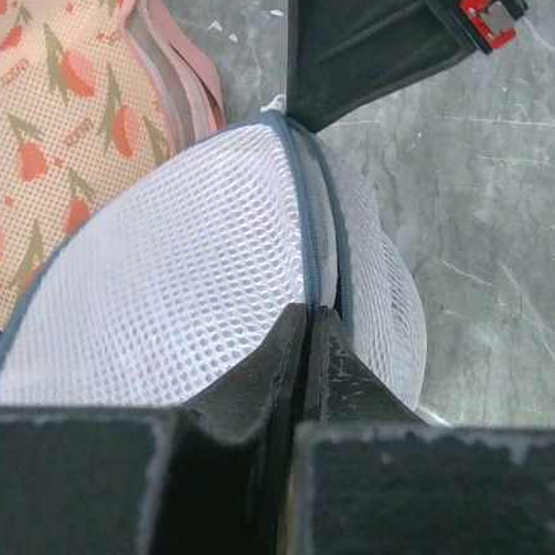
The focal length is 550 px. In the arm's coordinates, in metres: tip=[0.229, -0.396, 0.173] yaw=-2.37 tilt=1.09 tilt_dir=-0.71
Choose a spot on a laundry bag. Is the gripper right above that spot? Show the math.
Laundry bag: pixel (57, 82)
Spot straight below the gripper: (373, 341)
Error right in the picture: about -0.185 m
Error up in the picture: about 0.149 m
Picture right, in the arm's axes = (cos(yaw), sin(yaw)) = (cos(-2.37), sin(-2.37)) = (-0.717, -0.697)
Picture up, in the arm's axes = (-sin(yaw), cos(yaw)) = (0.697, -0.717)
Move = error right * picture right + error up * picture up = -0.185 * (-0.717, -0.697) + 0.149 * (0.697, -0.717) = (0.236, 0.022) m
New position = tip + move = (0.229, -0.396) + (0.236, 0.022) = (0.465, -0.374) m
Distance to move = sqrt(0.236^2 + 0.022^2) = 0.237 m
Lined up (within 0.02 m)? 0.237 >= 0.02, so no
